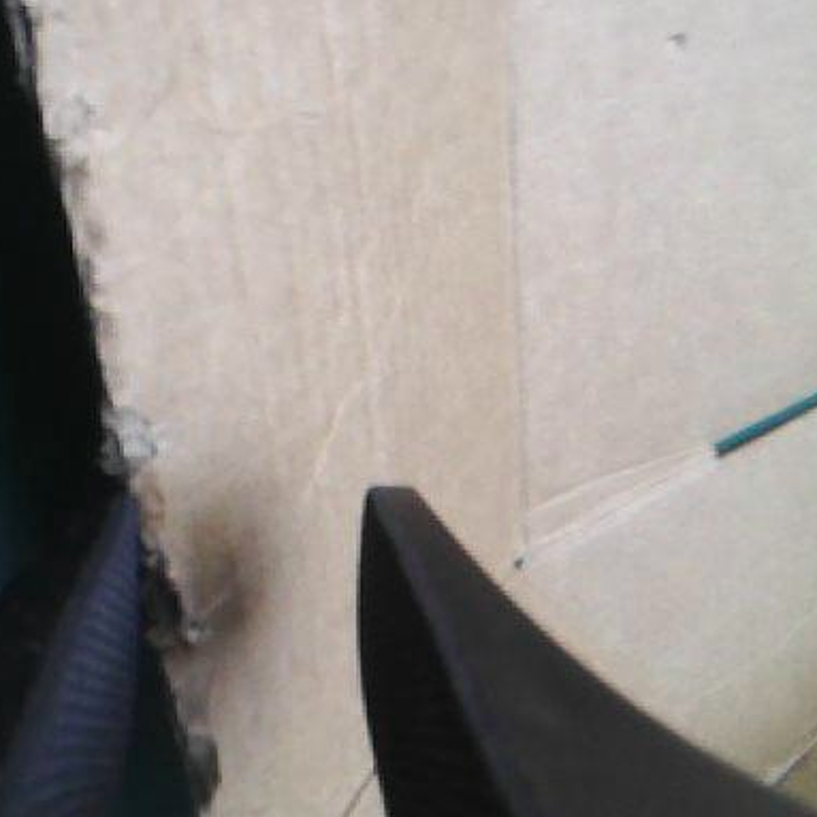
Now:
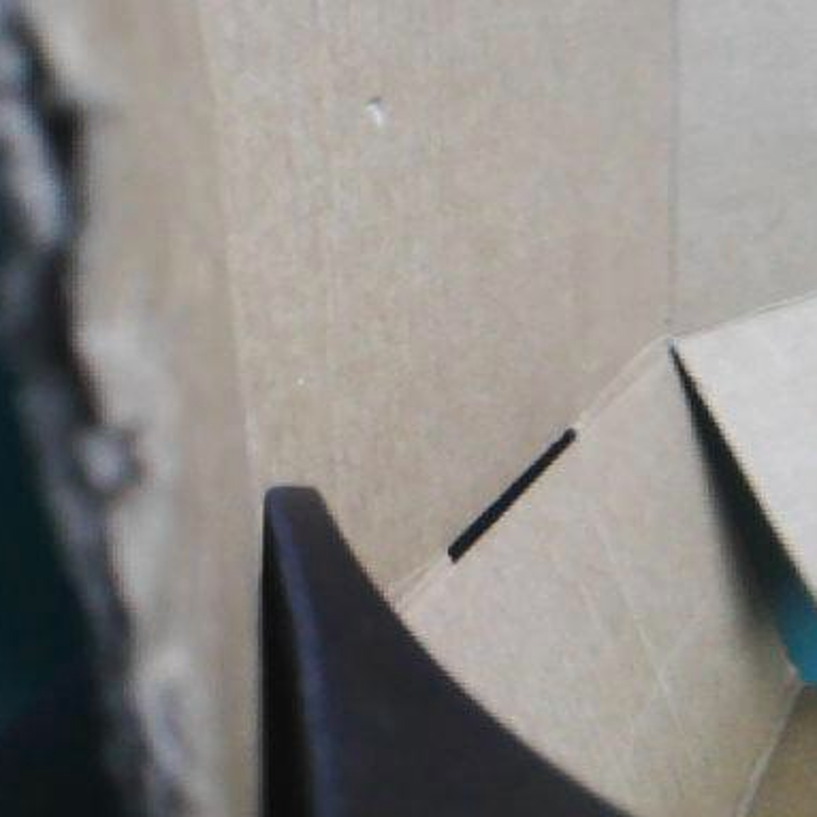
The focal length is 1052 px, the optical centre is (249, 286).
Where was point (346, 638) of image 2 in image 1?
on the gripper
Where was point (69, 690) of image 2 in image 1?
on the gripper
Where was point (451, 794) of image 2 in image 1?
on the gripper
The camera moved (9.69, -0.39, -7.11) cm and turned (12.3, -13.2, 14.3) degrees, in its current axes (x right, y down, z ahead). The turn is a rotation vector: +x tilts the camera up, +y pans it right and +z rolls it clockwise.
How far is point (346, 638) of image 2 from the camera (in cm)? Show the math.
In image 1: it moves with the camera, so can't triangulate
Estimated depth ≈ 8.4 cm
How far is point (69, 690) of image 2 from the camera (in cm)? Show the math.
In image 1: it moves with the camera, so can't triangulate
Estimated depth ≈ 7.5 cm
